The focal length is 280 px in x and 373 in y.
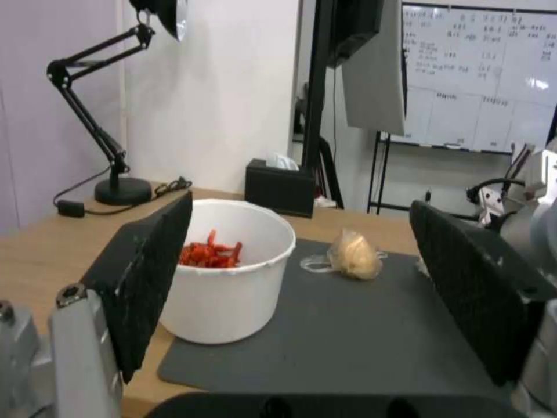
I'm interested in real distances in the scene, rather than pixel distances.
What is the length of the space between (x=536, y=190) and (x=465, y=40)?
297.2 cm

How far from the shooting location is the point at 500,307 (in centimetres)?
7.8

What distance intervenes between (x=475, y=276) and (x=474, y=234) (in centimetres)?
1.1

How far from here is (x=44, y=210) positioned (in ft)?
3.186

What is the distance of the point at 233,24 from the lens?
0.829 metres

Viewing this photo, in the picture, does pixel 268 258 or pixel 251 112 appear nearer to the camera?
pixel 268 258

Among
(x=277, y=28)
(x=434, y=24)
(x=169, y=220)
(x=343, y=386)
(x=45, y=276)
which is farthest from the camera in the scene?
(x=434, y=24)

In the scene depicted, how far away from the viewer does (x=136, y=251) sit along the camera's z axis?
0.087 meters

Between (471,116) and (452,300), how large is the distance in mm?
3333

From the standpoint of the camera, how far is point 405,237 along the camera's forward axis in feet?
2.482

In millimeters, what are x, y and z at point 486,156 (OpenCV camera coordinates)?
(2211, -415, 2973)

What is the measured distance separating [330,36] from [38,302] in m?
0.923

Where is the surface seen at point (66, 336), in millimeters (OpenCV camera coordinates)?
(-49, 22, 65)

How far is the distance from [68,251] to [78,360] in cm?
57.9

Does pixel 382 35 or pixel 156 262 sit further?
pixel 382 35

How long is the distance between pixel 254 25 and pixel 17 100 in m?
0.783

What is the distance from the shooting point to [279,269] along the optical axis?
37.8 centimetres

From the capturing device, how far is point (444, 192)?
3095 mm

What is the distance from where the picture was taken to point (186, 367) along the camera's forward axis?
336 millimetres

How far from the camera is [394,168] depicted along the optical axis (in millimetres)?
3073

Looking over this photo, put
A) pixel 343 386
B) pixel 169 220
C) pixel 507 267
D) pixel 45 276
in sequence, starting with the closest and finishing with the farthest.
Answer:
pixel 507 267 → pixel 169 220 → pixel 343 386 → pixel 45 276

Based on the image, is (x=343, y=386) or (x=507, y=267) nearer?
(x=507, y=267)

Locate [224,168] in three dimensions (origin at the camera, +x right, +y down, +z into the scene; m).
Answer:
(-0.174, -0.098, 0.918)
